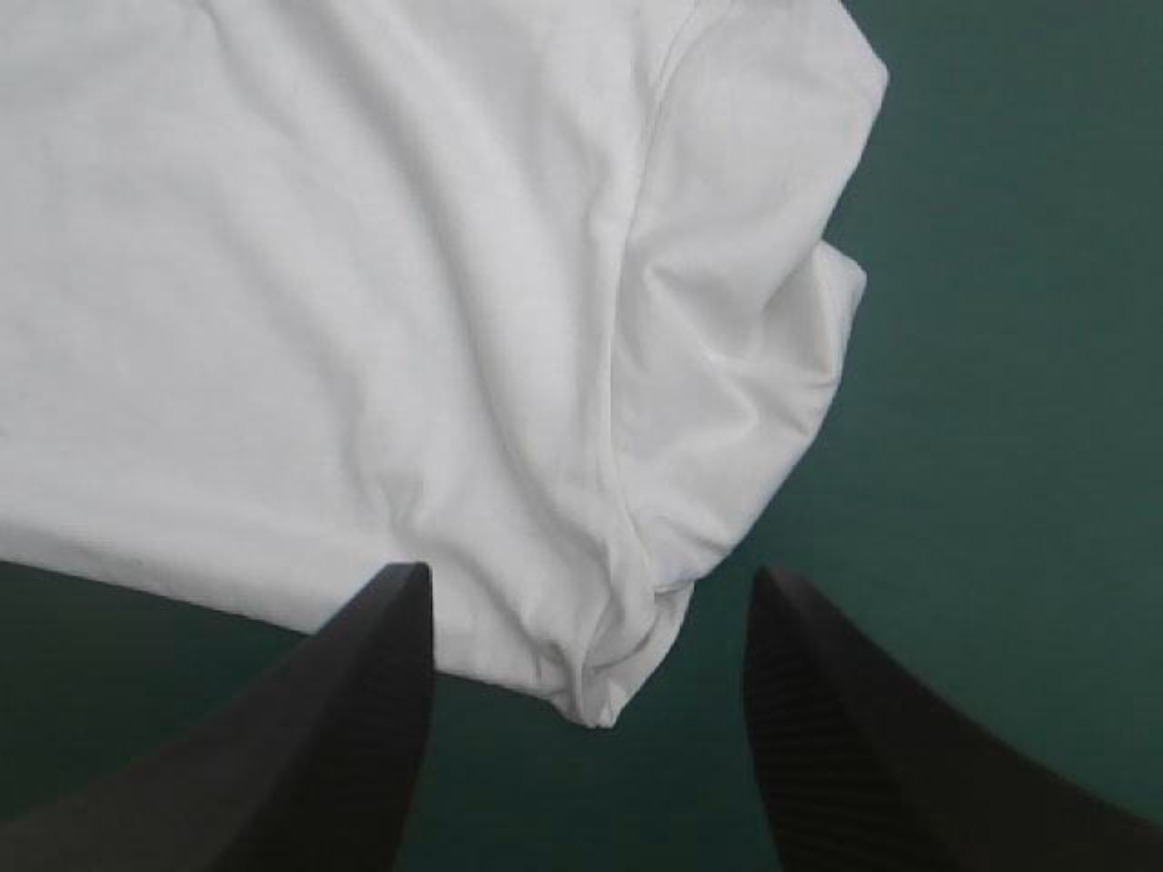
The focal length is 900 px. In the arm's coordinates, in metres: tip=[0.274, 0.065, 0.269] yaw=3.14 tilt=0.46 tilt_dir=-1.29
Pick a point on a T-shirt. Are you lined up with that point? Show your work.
T-shirt: at (462, 286)
Spot straight below the gripper: (652, 532)
Error right in the picture ≈ -0.069 m
Error up in the picture ≈ 0.085 m
Picture right, in the arm's axes = (cos(yaw), sin(yaw)) = (cos(3.14), sin(3.14)) = (-1.000, 0.002)
Picture up, in the arm's axes = (-sin(yaw), cos(yaw)) = (-0.002, -1.000)
Move = error right × picture right + error up × picture up = -0.069 × (-1.000, 0.002) + 0.085 × (-0.002, -1.000) = (0.069, -0.085) m
Goal = tip + move = (0.274, 0.065) + (0.069, -0.085) = (0.343, -0.020) m
Distance to move = √(0.069² + (-0.085)²) = 0.109 m
Lined up (within 0.02 m)? 0.109 ≥ 0.02, so no
